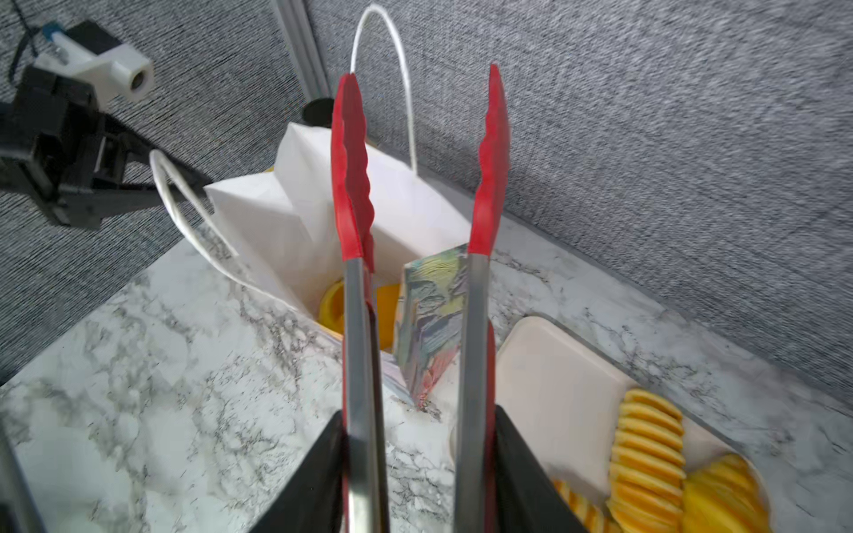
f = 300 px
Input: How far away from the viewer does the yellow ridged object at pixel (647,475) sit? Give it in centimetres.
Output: 31.5 cm
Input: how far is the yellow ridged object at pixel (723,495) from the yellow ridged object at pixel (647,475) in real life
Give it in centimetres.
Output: 6.8 cm
